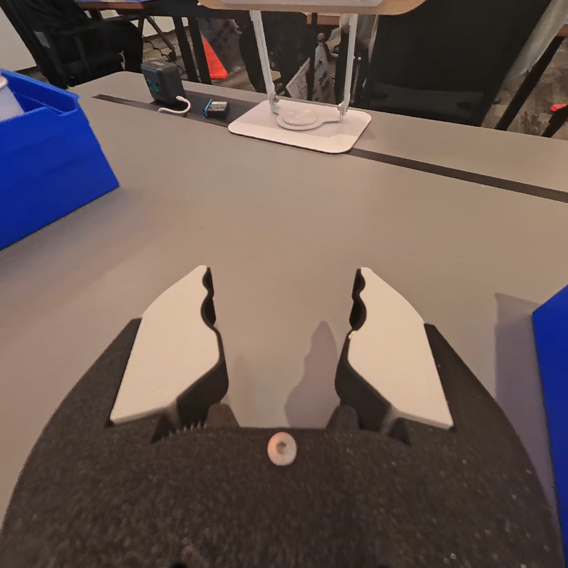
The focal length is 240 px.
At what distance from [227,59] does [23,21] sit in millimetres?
1961

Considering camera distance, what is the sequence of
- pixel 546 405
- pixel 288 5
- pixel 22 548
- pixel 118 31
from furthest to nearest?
pixel 118 31 → pixel 288 5 → pixel 546 405 → pixel 22 548

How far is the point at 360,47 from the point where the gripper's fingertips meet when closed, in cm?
134.6

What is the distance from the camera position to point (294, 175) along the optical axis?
335mm

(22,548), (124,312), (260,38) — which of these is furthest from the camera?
(260,38)

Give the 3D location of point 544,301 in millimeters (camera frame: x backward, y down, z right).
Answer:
(-207, 15, 226)

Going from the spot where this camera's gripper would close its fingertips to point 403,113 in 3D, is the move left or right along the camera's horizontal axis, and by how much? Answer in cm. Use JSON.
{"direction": "right", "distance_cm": 50.8}

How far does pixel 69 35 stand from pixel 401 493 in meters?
2.65

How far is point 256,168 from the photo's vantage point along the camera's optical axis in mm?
350

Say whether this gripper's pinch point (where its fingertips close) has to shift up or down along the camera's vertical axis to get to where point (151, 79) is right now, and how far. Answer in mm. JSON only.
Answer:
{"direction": "up", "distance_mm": 409}

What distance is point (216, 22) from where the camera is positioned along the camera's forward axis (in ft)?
6.78

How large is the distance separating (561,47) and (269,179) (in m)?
5.47

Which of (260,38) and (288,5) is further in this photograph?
(260,38)

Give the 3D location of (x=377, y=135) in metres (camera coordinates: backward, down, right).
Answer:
(-0.395, -0.245, 0.155)

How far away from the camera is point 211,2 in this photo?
33.0 centimetres

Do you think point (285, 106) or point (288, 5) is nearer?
point (288, 5)

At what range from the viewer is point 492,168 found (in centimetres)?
32.9

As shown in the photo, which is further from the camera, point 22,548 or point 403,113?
point 403,113

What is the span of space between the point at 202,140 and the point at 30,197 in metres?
0.25

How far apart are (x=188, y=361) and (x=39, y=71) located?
583.6 cm

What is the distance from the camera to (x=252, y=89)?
2.77 meters

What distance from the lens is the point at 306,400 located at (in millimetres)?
168

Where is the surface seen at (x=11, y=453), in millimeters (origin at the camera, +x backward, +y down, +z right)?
(-156, 111, -178)

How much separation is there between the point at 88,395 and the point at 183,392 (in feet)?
0.08

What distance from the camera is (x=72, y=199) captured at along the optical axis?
295 millimetres

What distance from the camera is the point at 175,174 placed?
34.9 centimetres

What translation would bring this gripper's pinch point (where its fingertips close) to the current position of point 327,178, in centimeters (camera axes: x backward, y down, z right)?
(-18.5, -13.6, 6.0)
